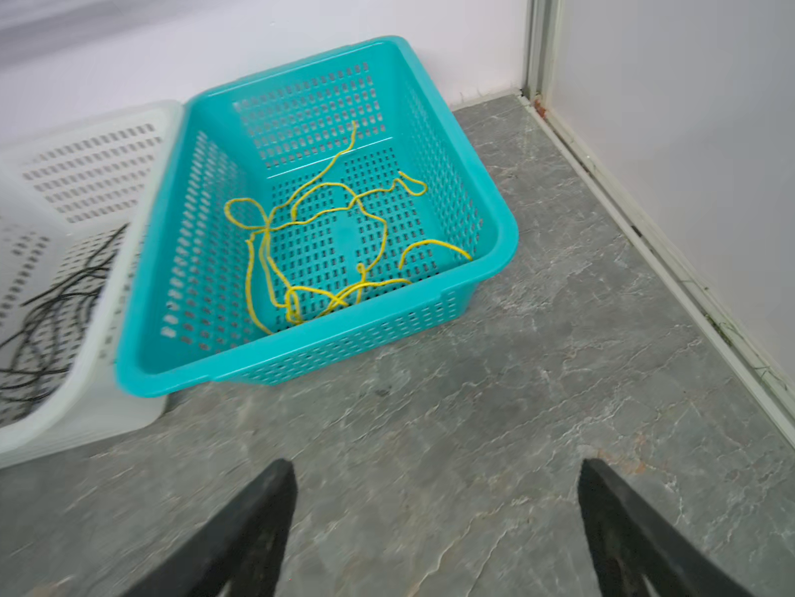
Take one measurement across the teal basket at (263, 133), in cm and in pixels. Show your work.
Actual span ≈ 26.1 cm
Opposite edges: (135, 276), (474, 152)
Span in pixels = √((474 - 135)² + (276 - 152)²) = 361 px
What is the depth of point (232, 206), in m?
0.358
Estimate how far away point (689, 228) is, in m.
0.324
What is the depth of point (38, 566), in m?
0.247
